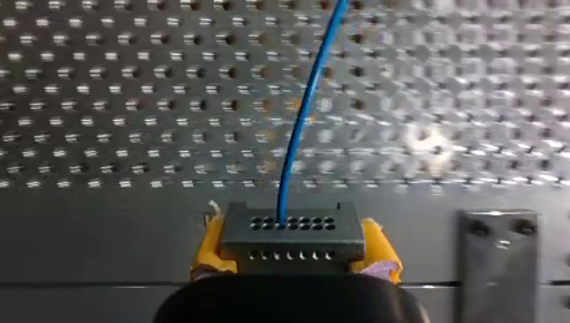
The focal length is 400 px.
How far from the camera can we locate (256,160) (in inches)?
10.29

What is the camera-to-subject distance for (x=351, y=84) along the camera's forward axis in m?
0.255

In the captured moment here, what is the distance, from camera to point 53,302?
27.5 cm

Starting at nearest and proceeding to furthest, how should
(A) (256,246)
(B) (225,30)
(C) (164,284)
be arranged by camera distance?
(A) (256,246), (B) (225,30), (C) (164,284)

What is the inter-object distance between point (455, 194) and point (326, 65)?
118mm

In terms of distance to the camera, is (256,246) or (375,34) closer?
(256,246)

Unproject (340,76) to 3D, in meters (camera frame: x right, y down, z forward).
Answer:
(0.034, -0.061, 0.254)

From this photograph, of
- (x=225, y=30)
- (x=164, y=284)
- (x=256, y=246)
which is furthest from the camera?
(x=164, y=284)

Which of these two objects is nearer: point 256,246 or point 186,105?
point 256,246

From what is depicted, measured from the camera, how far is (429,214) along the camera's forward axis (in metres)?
0.267

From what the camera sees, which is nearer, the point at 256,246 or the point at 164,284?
the point at 256,246

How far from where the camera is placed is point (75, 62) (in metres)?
0.251

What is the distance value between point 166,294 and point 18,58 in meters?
0.176

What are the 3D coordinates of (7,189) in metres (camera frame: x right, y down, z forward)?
(-0.181, 0.011, 0.263)

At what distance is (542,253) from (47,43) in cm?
34.5

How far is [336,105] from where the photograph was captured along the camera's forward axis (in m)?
0.256

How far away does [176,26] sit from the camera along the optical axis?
0.249 m

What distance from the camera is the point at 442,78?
0.254 meters

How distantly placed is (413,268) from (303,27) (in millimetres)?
172

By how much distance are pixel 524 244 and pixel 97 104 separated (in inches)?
11.34

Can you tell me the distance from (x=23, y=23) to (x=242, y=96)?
140 mm

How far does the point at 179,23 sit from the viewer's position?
249 millimetres

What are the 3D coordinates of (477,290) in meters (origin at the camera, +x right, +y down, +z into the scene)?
(0.127, 0.078, 0.271)
